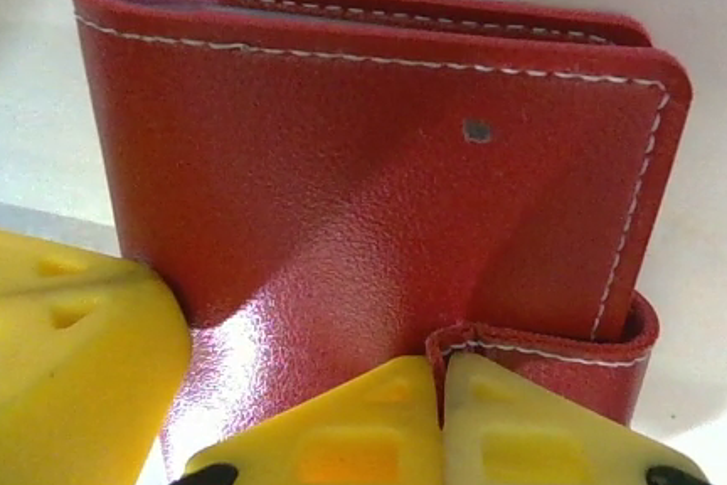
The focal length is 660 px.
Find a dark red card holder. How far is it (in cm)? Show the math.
Position in the image: (362, 177)
Edges: (116, 220), (672, 161)
Span in the image = √((672 - 116)² + (220 - 161)²) = 559 px
True span ≈ 7.4 cm
Distance = focal length × true span / span in the image = 660 × 7.4 / 559 = 8.7 cm
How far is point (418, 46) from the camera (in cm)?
7.4
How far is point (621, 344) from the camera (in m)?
0.092
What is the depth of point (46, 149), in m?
0.108
